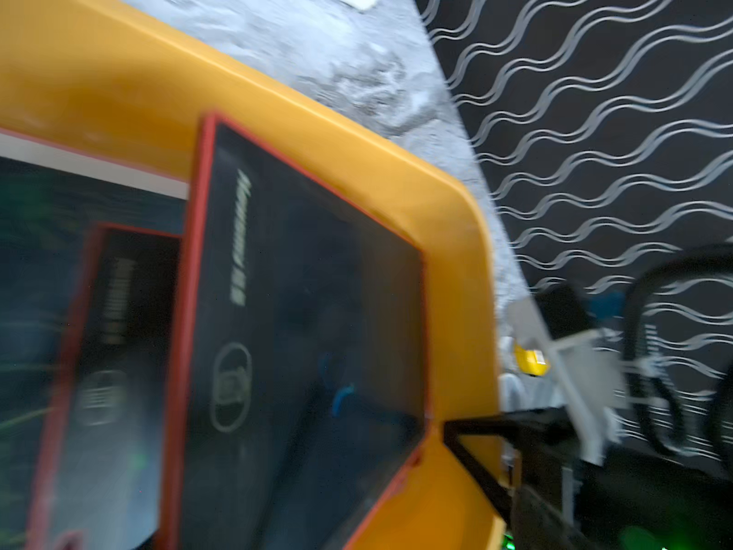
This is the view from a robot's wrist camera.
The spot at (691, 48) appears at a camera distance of 25.5 centimeters.
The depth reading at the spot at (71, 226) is 12.9 centimeters.
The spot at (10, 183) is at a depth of 12.1 centimeters.
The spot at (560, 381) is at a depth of 17.7 centimeters.
